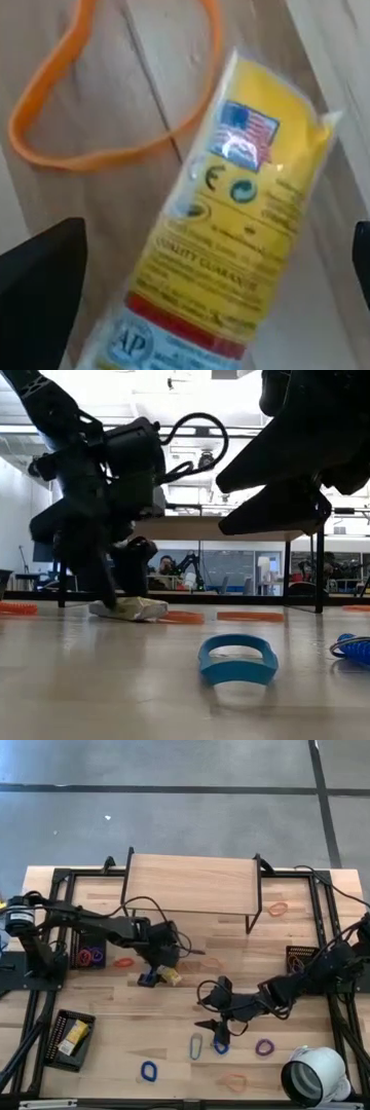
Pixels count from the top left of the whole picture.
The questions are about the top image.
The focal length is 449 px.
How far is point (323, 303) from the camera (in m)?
0.12
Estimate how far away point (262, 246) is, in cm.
9.8
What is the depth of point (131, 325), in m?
0.10
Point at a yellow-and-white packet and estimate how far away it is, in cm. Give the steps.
Location: (212, 243)
Edge pixels: (149, 234), (273, 296)
Size in the image = √((273 − 149)² + (296 − 234)²) = 139 px
True size ≈ 3.1 cm
Distance from the camera = focal length × true size / size in the image = 449 × 3.1 / 139 = 10.0 cm
